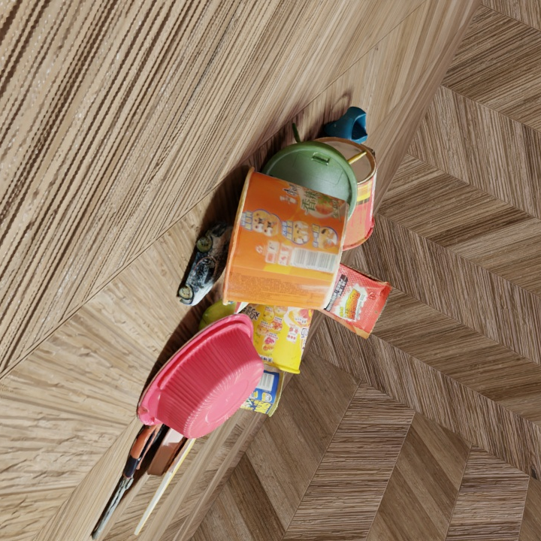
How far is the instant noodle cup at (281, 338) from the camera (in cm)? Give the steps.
Edges: (240, 312), (313, 312)
Actual size parallel to the image plane ≈ 12.1 cm
Apparent size = 313 − 240 = 73 px
Focal length ≈ 690 px
Depth = focal length × actual size / apparent size = 690 × 12.1 / 73 = 114.4 cm
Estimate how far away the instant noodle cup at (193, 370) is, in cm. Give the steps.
Edges: (145, 425), (250, 319)
Actual size parallel to the image plane ≈ 19.1 cm
Apparent size = √((250 − 145)² + (425 − 319)²) = 149 px
Depth = focal length × actual size / apparent size = 690 × 19.1 / 149 = 88.4 cm
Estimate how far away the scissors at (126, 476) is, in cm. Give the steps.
Edges: (154, 425), (90, 537)
Actual size parallel to the image plane ≈ 17.8 cm
Apparent size = √((154 − 90)² + (537 − 425)²) = 129 px
Depth = focal length × actual size / apparent size = 690 × 17.8 / 129 = 95.2 cm
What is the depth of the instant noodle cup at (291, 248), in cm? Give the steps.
Edges: (291, 182), (269, 305)
Actual size parallel to the image plane ≈ 13.5 cm
Apparent size = √((291 − 269)² + (305 − 182)²) = 125 px
Depth = focal length × actual size / apparent size = 690 × 13.5 / 125 = 74.5 cm
